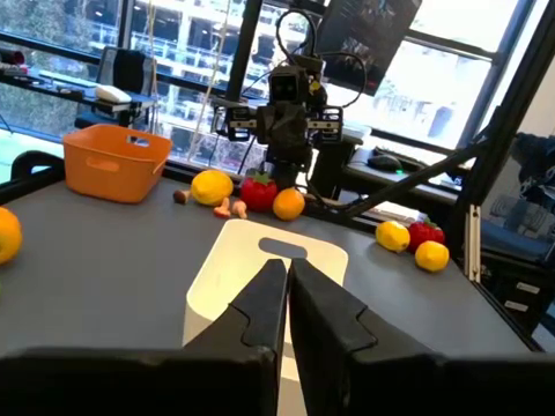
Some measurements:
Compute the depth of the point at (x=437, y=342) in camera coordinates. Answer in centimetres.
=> 44.8 cm
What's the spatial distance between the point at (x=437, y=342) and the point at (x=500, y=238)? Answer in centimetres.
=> 216.2 cm
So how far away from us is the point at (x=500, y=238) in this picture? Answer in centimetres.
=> 229.4 cm
